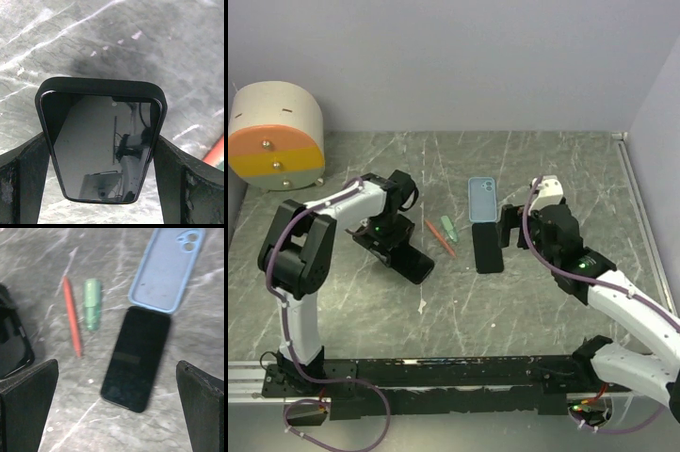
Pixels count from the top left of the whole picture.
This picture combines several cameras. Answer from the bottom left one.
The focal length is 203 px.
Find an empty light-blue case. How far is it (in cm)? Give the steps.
Position in the image: (165, 267)
Opposite edges: (143, 256), (190, 274)
Apparent size = √((190 − 143)² + (274 − 256)²) = 50 px
Physical size ≈ 8.0 cm
Depth = focal length × physical size / apparent size = 203 × 8.0 / 50 = 32.5 cm
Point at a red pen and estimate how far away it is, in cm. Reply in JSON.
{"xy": [72, 316], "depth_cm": 32.5}
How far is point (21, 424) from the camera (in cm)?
9.6
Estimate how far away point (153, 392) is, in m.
0.287
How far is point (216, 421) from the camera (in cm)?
8.5
